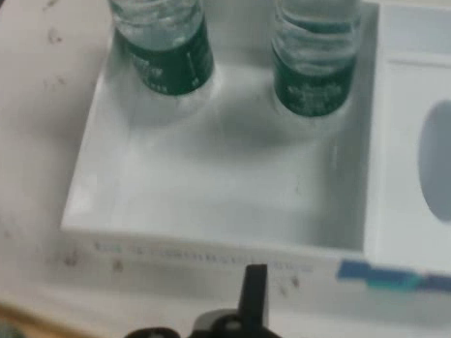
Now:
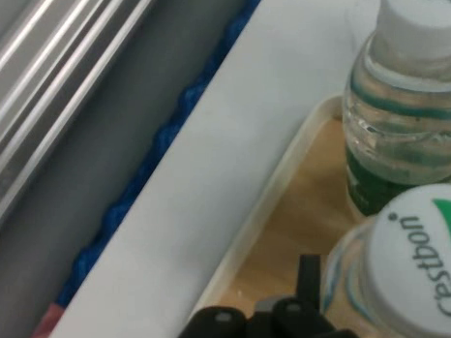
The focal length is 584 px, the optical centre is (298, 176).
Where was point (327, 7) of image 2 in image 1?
out of view
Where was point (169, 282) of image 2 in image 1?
out of view
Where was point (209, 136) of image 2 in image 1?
out of view
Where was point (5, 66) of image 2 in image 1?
out of view
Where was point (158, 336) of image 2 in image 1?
out of view
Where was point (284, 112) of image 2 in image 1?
out of view
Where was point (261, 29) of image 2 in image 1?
out of view
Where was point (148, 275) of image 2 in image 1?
out of view
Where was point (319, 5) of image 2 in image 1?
out of view
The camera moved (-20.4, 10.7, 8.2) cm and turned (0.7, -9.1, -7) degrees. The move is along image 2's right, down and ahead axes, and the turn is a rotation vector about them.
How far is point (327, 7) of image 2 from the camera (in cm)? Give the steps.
Match in image 1: out of view, so can't triangulate
Depth by eye ≈ 40.8 cm
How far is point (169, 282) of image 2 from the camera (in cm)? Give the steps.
Match in image 1: out of view, so can't triangulate
Depth by eye ≈ 34.7 cm
